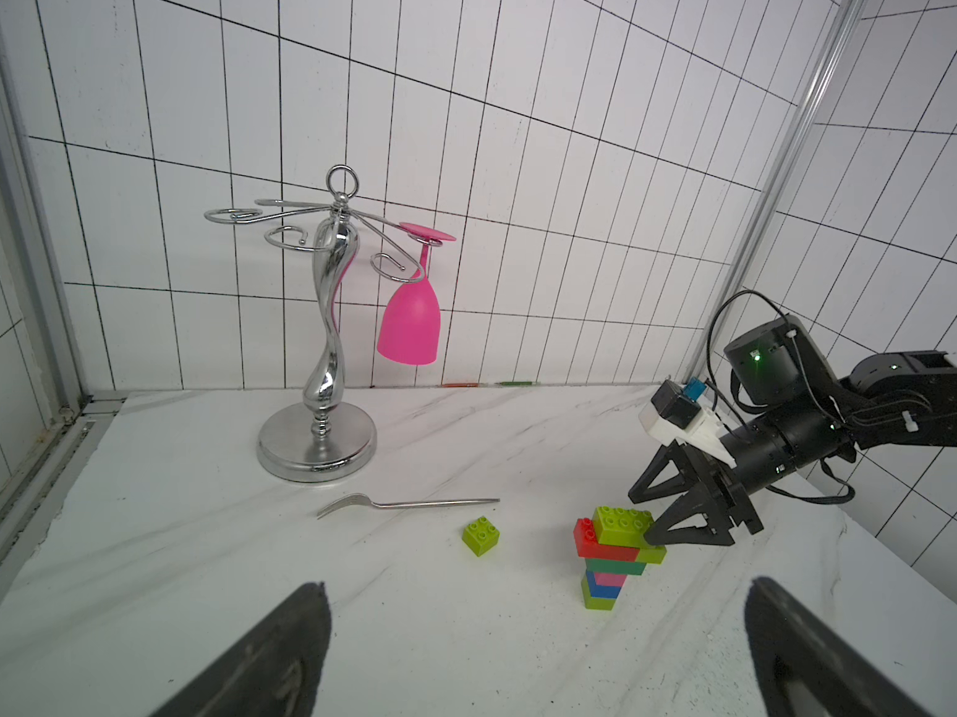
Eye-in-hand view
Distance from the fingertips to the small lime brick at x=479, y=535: 0.42 meters.
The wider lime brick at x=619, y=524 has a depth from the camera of 0.43 meters.
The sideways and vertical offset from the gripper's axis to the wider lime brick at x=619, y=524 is 0.10 meters right and 0.25 meters down.
